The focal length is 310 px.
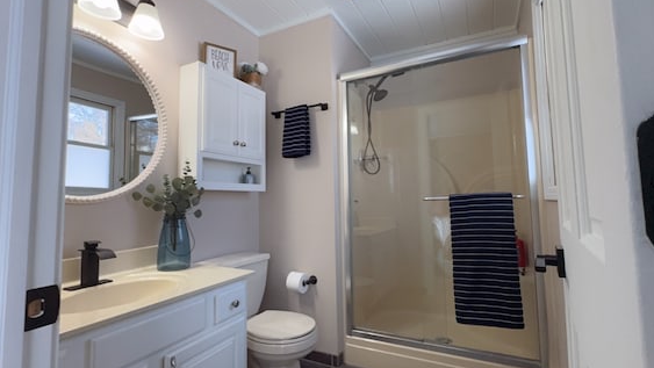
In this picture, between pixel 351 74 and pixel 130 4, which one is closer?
pixel 130 4

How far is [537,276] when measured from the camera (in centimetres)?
172

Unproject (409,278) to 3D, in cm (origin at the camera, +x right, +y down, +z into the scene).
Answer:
(67, 76, 252)

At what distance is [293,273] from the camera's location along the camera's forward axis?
2.06m

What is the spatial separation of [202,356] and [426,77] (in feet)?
7.52

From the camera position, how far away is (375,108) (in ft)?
8.17

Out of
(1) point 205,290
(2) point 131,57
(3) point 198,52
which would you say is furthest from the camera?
(3) point 198,52

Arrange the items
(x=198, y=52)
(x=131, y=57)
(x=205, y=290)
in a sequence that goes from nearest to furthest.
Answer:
(x=205, y=290) < (x=131, y=57) < (x=198, y=52)

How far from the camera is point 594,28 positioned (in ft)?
1.11

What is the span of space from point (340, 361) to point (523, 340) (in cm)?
111

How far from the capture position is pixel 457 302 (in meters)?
1.78

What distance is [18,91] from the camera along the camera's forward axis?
0.51m

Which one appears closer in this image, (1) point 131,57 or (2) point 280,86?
(1) point 131,57

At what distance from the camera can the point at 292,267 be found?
217cm

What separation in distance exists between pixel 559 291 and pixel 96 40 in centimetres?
235

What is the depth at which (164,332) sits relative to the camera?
107cm

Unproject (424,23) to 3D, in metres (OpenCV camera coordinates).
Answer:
(0.74, -1.22, 2.33)

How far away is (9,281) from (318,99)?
1.88m

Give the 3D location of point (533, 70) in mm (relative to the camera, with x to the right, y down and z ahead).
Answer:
(1137, -627, 1691)

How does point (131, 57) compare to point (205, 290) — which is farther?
point (131, 57)

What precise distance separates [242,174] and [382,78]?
1240 millimetres

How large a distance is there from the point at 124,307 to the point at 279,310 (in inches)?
49.9

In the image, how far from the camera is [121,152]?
4.91 feet
